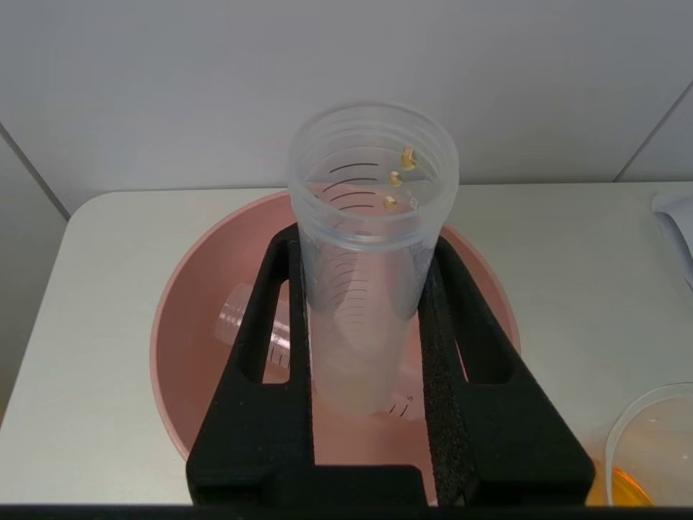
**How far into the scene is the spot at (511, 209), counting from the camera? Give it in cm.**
Close to 32.4 cm.

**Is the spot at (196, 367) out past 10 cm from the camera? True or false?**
True

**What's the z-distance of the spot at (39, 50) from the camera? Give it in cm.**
Around 22.1 cm.

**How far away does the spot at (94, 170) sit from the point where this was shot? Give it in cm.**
It's roughly 29.6 cm from the lens.

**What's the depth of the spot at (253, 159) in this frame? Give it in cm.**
About 30.0 cm from the camera.

